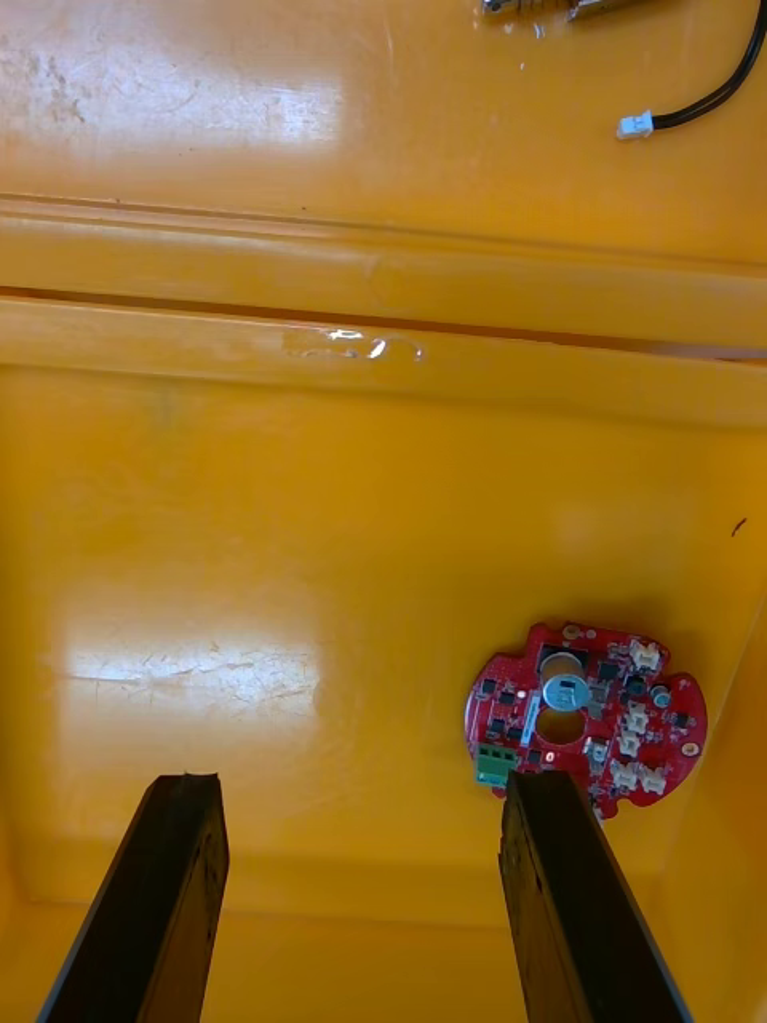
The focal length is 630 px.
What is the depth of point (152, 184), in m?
0.184
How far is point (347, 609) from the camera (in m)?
0.236
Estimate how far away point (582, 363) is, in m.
0.139
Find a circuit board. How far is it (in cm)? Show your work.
Position in the image: (615, 715)
Edge pixels: (471, 693), (703, 744)
Size in pixels = √((703 − 471)² + (744 − 693)²) = 238 px
Real size ≈ 9.1 cm
Depth = focal length × real size / size in pixels = 630 × 9.1 / 238 = 24.1 cm
